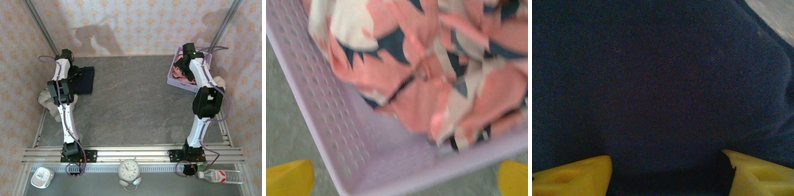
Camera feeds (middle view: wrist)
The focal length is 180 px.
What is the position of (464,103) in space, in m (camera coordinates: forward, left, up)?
(0.163, -0.062, -0.005)

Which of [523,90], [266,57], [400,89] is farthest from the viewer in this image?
[266,57]

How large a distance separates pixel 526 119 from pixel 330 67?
0.715 ft

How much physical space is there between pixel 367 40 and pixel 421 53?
0.193ft

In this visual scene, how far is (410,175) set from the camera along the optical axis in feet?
0.521

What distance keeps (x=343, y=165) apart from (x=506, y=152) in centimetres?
14.7

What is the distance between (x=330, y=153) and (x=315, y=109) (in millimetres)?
45

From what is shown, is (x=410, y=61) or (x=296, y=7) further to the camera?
(x=296, y=7)

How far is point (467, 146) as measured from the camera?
152 millimetres

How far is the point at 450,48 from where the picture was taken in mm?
193

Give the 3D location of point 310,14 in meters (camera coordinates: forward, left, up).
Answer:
(0.207, 0.095, 0.092)

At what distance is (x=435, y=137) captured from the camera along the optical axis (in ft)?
0.570

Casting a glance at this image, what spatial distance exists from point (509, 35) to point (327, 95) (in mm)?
186

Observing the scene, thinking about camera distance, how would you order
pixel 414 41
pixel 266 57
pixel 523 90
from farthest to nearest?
1. pixel 266 57
2. pixel 414 41
3. pixel 523 90

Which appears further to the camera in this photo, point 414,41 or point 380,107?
point 380,107

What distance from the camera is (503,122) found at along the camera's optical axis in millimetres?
147

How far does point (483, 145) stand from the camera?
145 millimetres

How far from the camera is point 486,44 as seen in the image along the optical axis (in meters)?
0.138

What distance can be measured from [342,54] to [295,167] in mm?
148

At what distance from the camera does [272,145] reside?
0.948ft

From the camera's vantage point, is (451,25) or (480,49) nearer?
(451,25)

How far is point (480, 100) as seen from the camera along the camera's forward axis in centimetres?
16.1

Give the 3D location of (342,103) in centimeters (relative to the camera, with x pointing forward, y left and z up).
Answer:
(23.1, 6.8, -0.6)
